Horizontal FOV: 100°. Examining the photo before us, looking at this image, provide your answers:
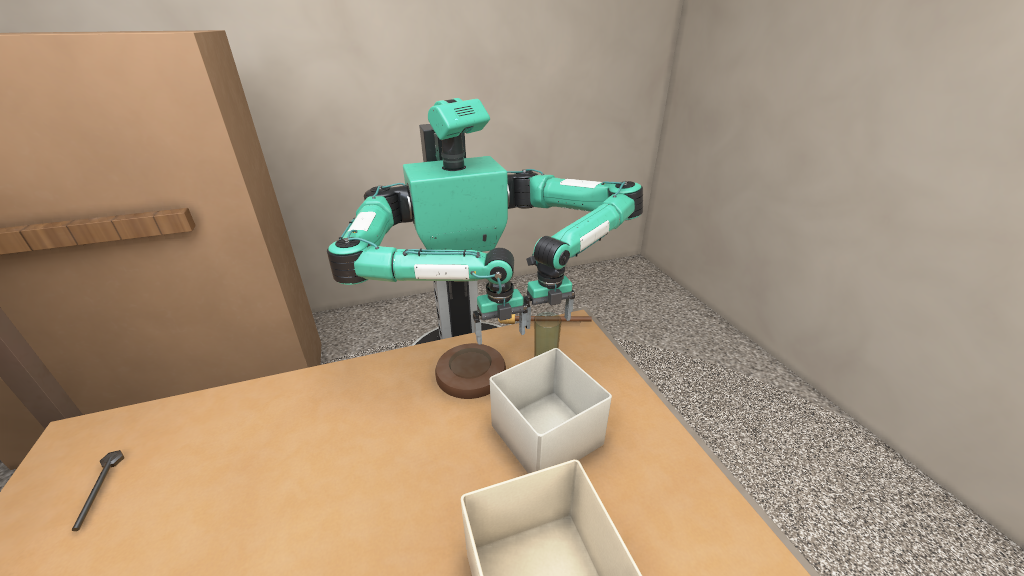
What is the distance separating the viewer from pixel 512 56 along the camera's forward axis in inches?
93.12

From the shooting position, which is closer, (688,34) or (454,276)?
(454,276)

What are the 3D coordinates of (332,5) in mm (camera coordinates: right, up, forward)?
(-836, 1315, 2001)

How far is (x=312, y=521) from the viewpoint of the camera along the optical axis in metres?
0.866

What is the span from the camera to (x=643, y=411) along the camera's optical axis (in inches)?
43.48

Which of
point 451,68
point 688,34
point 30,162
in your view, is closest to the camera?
point 30,162

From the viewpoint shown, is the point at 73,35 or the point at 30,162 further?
the point at 30,162

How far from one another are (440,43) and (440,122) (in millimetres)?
1236

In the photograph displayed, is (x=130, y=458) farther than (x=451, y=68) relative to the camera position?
No

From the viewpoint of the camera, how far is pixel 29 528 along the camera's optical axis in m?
0.858

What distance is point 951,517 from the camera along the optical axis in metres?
1.594

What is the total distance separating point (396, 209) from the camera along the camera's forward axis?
4.586ft

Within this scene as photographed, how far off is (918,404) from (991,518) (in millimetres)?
421

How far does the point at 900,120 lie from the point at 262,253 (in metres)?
2.486

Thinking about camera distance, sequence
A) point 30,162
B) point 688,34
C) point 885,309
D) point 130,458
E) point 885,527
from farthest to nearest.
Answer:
point 688,34, point 885,309, point 885,527, point 30,162, point 130,458

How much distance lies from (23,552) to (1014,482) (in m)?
2.758

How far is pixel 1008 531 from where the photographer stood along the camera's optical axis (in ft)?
5.009

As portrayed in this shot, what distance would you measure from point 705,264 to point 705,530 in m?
2.156

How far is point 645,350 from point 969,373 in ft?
4.089

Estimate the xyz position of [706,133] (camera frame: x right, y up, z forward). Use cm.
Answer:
(114.4, 90.9, 252.8)

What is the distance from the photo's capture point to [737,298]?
8.288ft

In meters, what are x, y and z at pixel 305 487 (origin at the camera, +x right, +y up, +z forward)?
(-0.447, -0.432, 0.930)

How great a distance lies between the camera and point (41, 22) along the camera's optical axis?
68.03 inches
